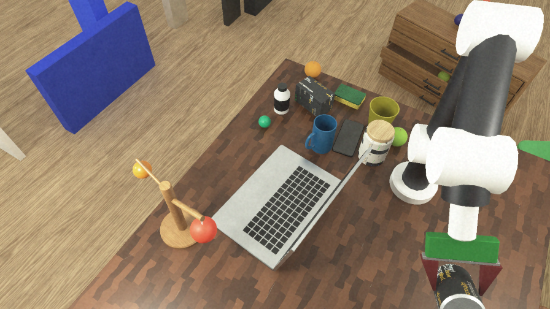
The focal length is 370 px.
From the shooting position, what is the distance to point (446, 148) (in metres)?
0.593

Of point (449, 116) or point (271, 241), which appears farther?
point (271, 241)

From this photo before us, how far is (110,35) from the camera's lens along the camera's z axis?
220.6 centimetres

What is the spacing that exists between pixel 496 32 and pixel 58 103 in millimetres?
2153

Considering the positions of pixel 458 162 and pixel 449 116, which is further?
pixel 449 116

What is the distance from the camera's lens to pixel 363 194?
1078 millimetres

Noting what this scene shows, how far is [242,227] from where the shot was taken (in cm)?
99.9

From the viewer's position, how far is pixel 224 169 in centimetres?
112.1

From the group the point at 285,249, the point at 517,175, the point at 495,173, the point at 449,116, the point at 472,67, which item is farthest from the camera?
the point at 517,175

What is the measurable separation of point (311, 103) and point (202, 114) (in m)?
1.312

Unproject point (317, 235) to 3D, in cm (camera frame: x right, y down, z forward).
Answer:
(11.5, 21.8, 100.1)

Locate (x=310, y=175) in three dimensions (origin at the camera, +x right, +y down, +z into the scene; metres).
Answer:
(0.106, 0.061, 1.099)

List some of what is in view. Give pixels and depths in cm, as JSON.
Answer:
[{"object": "ball", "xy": [264, 121], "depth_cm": 119.0}, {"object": "bottle", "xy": [282, 99], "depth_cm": 119.9}, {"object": "laptop", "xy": [279, 205], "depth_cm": 103.8}, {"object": "phone", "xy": [348, 138], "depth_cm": 119.0}]

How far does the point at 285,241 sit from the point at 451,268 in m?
0.406

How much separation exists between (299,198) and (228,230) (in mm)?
217

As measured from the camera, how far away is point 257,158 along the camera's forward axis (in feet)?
3.765

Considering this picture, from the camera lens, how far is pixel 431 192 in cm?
104.5

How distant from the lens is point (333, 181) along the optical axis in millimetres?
1088
